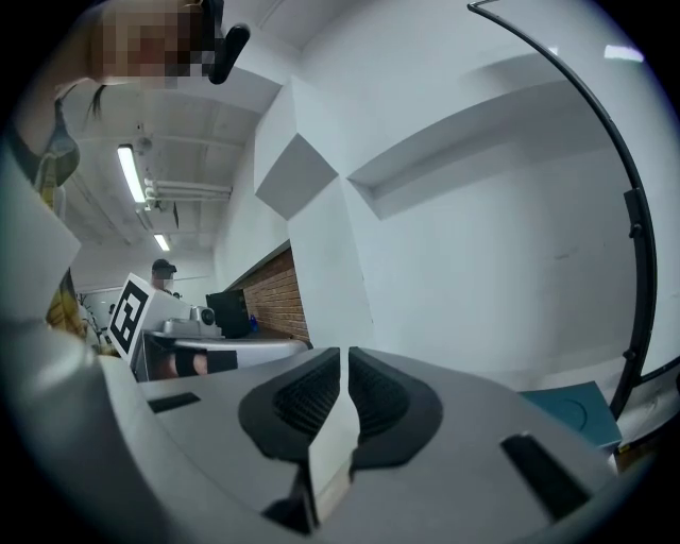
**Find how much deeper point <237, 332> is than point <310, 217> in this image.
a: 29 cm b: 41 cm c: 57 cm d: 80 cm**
d

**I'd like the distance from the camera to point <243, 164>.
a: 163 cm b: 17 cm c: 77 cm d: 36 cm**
a

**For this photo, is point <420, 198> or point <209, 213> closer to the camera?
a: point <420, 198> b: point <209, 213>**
a

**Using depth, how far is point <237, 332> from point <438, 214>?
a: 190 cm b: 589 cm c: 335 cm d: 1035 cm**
a

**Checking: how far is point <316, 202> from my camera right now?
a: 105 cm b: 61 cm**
b

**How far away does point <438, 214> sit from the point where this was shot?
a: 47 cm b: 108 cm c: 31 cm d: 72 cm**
a

